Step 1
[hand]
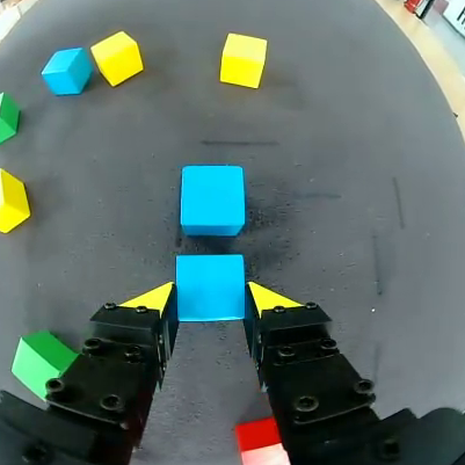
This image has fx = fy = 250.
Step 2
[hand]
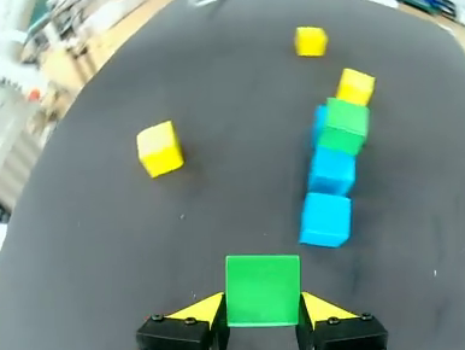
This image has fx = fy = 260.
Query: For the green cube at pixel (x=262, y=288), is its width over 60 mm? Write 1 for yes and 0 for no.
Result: 0
